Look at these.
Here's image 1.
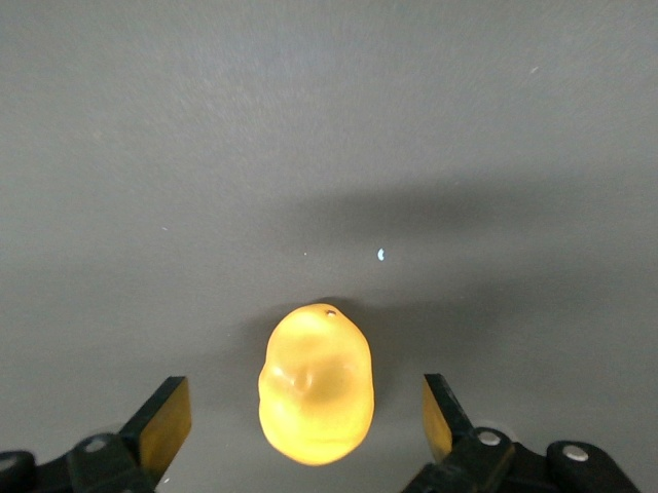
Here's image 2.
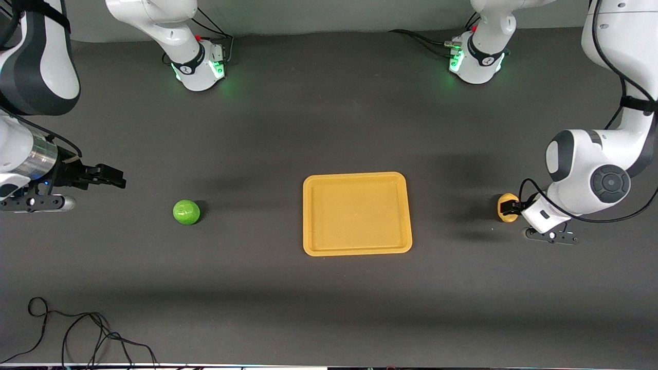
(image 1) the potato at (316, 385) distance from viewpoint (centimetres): 19.2
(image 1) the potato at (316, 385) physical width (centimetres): 5.9
